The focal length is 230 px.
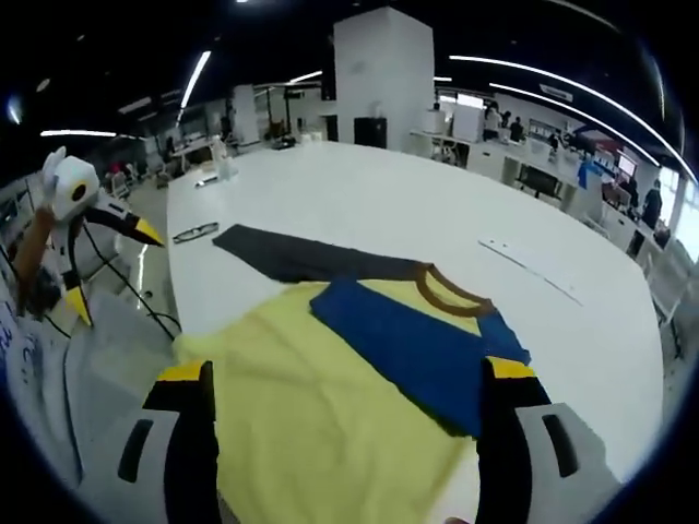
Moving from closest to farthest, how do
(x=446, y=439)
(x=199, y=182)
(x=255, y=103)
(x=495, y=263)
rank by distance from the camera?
1. (x=446, y=439)
2. (x=495, y=263)
3. (x=199, y=182)
4. (x=255, y=103)

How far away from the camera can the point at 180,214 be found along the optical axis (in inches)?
25.95

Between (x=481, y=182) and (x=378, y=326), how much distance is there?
0.82 meters

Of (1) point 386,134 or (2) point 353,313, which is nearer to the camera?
(2) point 353,313

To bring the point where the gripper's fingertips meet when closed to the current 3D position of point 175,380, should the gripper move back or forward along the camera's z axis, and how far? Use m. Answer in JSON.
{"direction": "back", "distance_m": 0.063}

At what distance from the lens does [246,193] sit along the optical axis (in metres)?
0.73

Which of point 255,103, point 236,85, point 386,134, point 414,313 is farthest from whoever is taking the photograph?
point 255,103

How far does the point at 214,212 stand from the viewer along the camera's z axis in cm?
63.0

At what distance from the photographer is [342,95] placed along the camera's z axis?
2636mm

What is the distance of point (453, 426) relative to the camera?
0.581 feet

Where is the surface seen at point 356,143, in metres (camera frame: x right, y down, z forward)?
(0.127, -1.459, 2.587)

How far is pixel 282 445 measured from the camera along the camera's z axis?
173 millimetres

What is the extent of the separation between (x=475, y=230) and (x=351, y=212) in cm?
31.3

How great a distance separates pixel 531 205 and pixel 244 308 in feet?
3.08

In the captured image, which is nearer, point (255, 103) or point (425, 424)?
point (425, 424)

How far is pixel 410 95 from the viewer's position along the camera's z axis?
2330 mm

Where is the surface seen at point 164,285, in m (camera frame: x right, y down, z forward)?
(-1.605, 0.209, 1.570)

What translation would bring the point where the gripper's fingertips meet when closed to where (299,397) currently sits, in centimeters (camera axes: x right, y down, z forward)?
(-6.3, 9.6, 9.3)

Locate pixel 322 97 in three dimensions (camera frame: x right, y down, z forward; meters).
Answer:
(-0.370, -2.585, 2.960)

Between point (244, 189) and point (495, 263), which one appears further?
point (244, 189)

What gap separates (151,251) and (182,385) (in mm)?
3012

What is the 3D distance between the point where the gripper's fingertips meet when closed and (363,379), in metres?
0.14

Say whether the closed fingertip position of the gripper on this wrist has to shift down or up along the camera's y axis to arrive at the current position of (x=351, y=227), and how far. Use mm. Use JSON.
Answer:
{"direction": "up", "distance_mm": 132}

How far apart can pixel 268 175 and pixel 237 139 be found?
5368mm

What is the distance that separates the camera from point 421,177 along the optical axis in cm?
79.6

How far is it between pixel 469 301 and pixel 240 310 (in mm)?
354

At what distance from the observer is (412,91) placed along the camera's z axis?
2317mm
